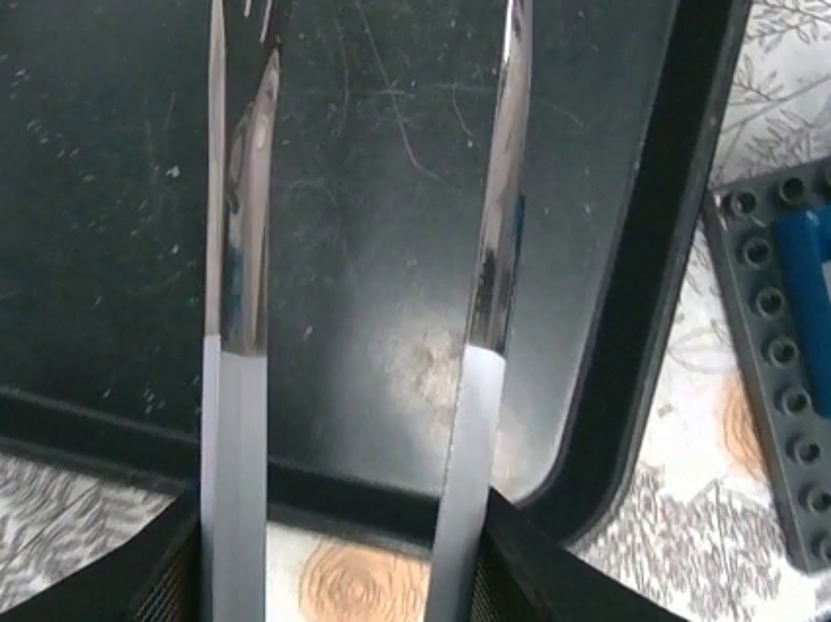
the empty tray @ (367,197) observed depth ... 26.5 centimeters.
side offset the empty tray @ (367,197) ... Right 0.5 centimeters.
